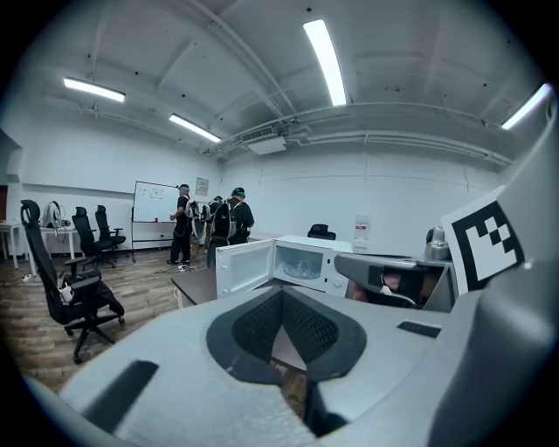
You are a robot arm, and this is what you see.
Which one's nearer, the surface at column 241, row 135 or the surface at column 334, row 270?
The surface at column 334, row 270.
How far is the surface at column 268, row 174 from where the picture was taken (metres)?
3.48 m.
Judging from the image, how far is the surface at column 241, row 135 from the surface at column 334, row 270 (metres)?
3.34 m.
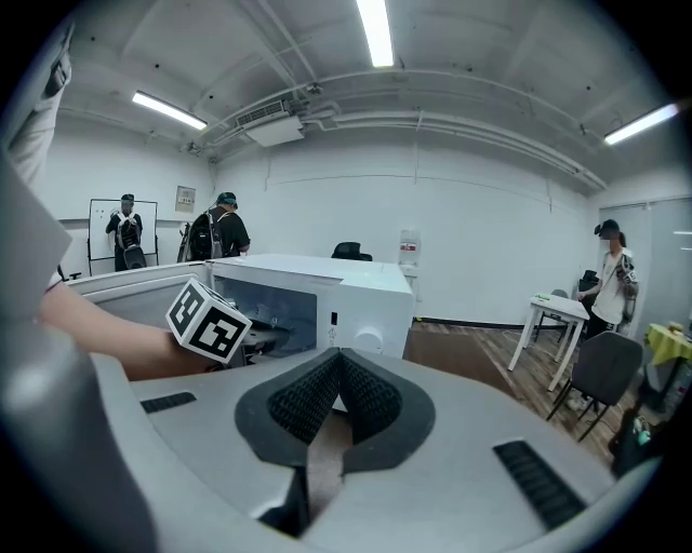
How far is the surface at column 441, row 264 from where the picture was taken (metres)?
2.17 m.
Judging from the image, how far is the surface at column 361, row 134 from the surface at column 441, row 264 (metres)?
2.41 m.
